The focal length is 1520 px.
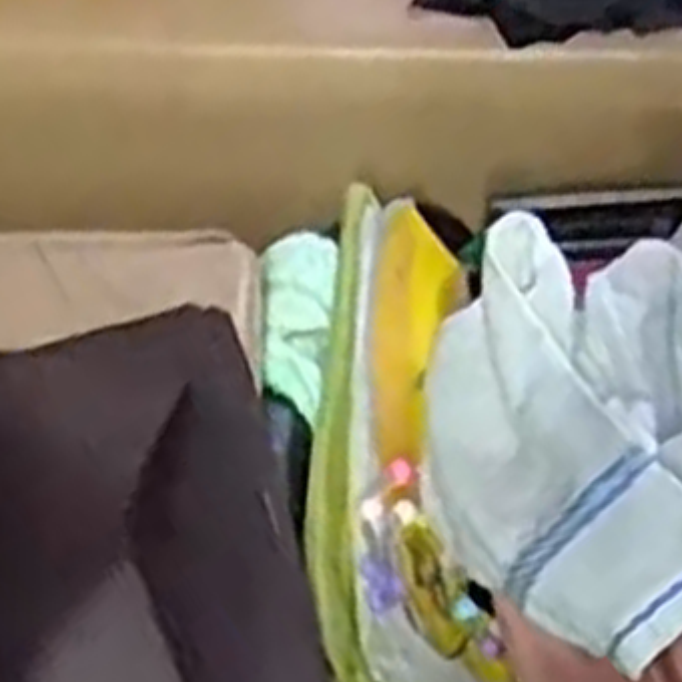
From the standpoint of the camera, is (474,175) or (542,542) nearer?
(542,542)

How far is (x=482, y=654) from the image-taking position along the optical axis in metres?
0.546

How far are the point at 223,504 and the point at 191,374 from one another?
0.053 meters

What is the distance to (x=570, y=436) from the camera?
48.2 cm

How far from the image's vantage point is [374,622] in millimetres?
529

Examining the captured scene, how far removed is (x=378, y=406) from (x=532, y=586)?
12.7 centimetres

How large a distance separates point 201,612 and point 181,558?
17mm

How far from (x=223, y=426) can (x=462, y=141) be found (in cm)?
25.6

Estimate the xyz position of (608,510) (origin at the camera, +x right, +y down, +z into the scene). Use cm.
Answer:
(8.2, 5.2, 46.3)

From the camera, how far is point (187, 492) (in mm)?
467

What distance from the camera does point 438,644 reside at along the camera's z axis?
1.763ft

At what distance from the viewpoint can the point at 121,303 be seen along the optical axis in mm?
541

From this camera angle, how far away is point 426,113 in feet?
2.245

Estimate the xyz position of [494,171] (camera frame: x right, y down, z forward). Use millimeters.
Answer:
(72, -80, 715)

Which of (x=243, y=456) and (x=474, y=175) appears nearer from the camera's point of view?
(x=243, y=456)

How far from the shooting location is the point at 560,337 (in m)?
0.543

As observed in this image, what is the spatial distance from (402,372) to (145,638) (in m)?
0.253

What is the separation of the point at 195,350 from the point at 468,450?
10.3cm

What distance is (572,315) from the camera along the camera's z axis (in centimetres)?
54.4

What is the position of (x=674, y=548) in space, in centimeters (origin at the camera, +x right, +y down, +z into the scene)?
(10.1, 6.3, 45.5)
